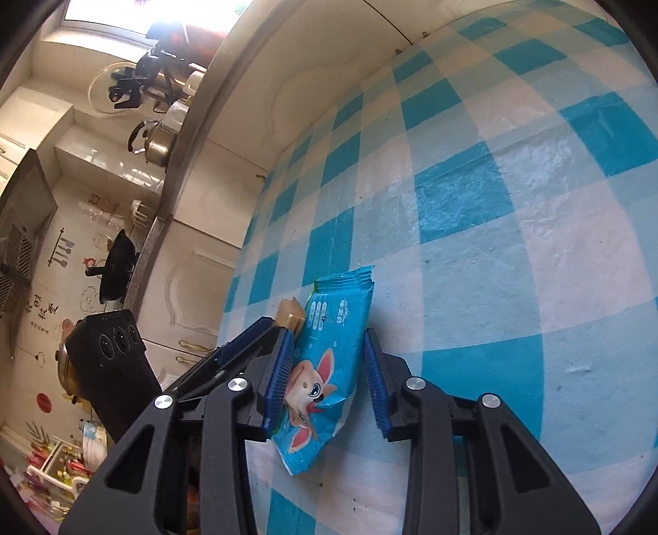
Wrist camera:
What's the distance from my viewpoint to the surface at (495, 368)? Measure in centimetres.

I'd estimate 7.9 cm.

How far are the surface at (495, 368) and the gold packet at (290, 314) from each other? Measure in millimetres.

Approximately 114 mm.

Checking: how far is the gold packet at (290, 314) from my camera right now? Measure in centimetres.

The depth is 15.0 cm.

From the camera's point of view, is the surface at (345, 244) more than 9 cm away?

Yes.

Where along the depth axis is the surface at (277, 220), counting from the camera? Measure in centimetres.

32.0 cm.

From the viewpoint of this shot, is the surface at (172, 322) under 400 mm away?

No.

